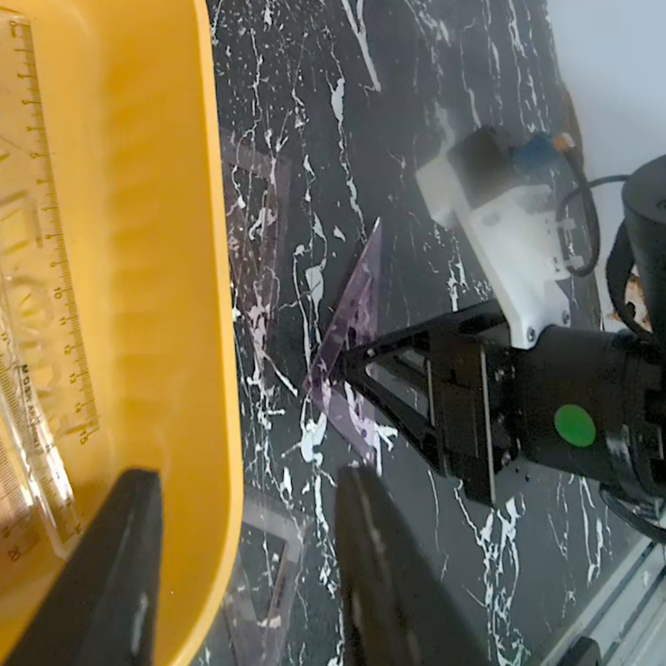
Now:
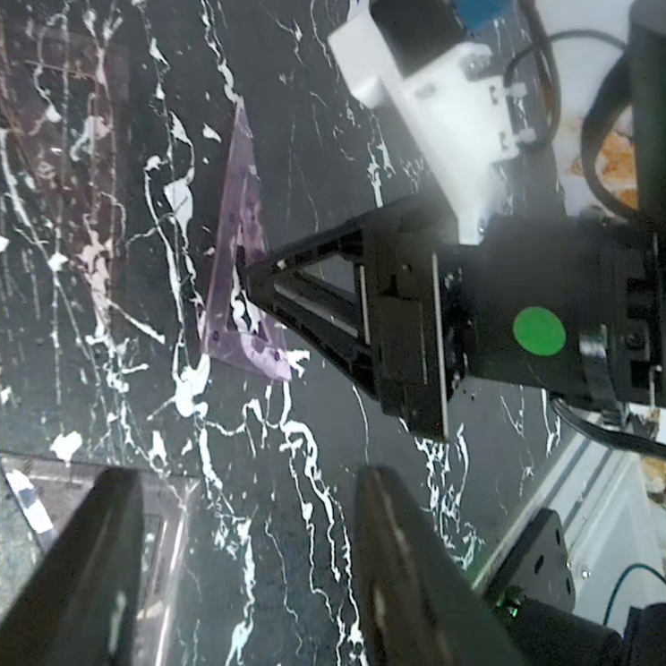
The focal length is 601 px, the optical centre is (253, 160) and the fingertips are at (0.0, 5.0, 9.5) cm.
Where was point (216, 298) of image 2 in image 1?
[332, 369]
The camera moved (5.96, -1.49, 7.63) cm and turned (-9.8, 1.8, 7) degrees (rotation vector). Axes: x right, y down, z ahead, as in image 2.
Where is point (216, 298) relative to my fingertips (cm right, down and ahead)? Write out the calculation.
Same point in image 1: (332, 369)
Lens distortion: small
With the camera's turn undone = (332, 369) rotated by (9.8, -1.8, -7) degrees = (328, 249)
Disparity in x = 328 - 216 = 112 px
Pixels from centre = 328 - 253 = 75 px
Depth = (focal length * move right - pixels from centre * move ahead) / disparity = (601 * 5.96 - 75 * 7.63) / 112 = (3581.96 - 572.25) / 112 = 3009.71 / 112 = 26.9 cm
Right of the camera ~ -1.7 cm
Down from the camera ~ 5.8 cm
From the fingertips = (right, down, depth) - fingertips = (-1.7, 5.8, 26.9) - (0.0, 5.0, 9.5) = (-1.7, 0.8, 17.4) cm
Would closing now pinch that exact spot? no
